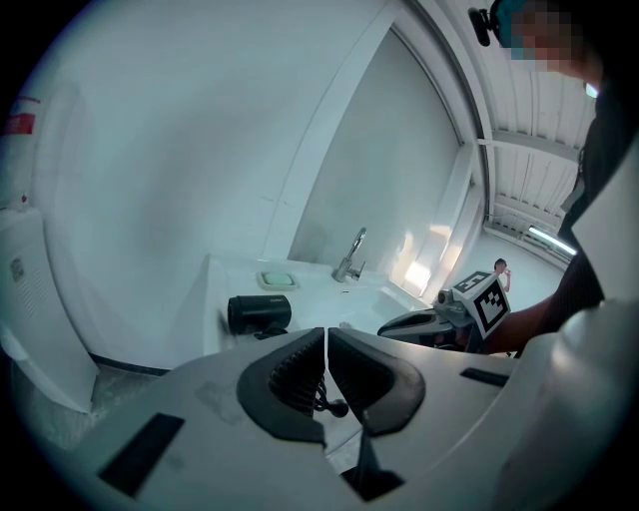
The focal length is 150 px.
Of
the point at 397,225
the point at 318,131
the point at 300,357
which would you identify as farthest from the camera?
the point at 397,225

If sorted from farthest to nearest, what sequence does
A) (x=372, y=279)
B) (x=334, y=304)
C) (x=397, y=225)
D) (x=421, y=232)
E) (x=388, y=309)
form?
(x=421, y=232) > (x=397, y=225) > (x=372, y=279) > (x=388, y=309) > (x=334, y=304)

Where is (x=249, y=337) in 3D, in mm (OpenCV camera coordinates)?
(-142, 164, 259)

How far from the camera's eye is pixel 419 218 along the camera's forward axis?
1228 millimetres

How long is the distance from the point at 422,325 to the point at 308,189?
480 millimetres

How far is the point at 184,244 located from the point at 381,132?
1023 mm

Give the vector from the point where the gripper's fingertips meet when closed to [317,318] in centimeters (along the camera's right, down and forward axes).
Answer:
(-2.2, 17.6, 40.3)

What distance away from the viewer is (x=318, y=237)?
29.63 inches

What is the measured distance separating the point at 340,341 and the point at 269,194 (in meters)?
0.454

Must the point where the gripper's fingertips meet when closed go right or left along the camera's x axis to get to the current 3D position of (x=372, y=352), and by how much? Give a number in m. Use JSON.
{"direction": "right", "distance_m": 0.019}

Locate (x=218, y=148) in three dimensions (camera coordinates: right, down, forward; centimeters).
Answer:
(-27.3, -28.3, 30.4)

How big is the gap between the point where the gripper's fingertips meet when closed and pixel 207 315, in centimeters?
26.8

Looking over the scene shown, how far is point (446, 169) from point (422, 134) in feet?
2.233

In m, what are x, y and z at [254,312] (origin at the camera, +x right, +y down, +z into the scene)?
(-0.123, 0.107, 0.254)

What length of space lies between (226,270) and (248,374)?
43.6 cm

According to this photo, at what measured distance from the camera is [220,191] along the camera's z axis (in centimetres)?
35.7

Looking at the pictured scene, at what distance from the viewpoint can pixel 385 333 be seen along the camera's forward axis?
0.196 metres

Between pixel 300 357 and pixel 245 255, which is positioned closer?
pixel 300 357

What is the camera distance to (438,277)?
7.083 ft

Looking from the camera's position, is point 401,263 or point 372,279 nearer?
point 372,279

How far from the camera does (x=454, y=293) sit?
18.1 cm

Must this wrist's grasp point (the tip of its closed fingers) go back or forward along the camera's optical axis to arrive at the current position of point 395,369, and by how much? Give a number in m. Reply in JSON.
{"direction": "back", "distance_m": 0.059}

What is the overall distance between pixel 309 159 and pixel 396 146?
688mm

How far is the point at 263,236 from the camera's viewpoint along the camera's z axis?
0.476 metres

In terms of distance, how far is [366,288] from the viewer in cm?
72.9

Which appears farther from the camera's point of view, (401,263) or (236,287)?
(401,263)

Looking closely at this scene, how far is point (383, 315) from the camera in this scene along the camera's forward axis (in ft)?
2.500
